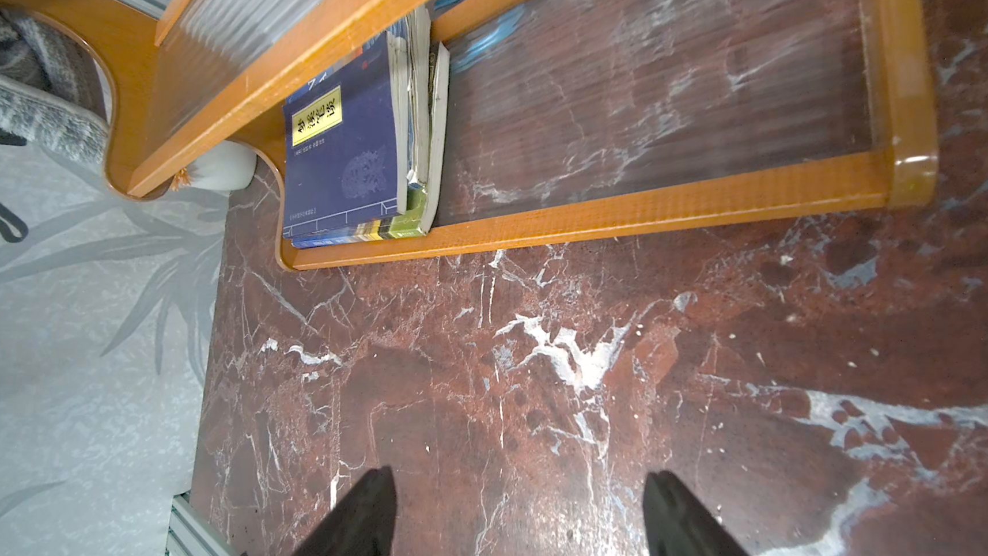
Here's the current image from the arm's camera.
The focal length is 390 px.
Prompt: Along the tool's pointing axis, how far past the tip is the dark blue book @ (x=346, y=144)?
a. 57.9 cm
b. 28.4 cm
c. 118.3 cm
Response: b. 28.4 cm

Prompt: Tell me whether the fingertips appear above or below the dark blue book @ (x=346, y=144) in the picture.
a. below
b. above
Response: a. below

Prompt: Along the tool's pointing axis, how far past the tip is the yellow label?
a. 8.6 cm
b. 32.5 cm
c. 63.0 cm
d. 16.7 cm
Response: b. 32.5 cm

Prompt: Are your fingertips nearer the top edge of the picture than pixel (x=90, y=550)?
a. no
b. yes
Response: b. yes

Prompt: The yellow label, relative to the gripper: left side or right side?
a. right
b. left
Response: b. left

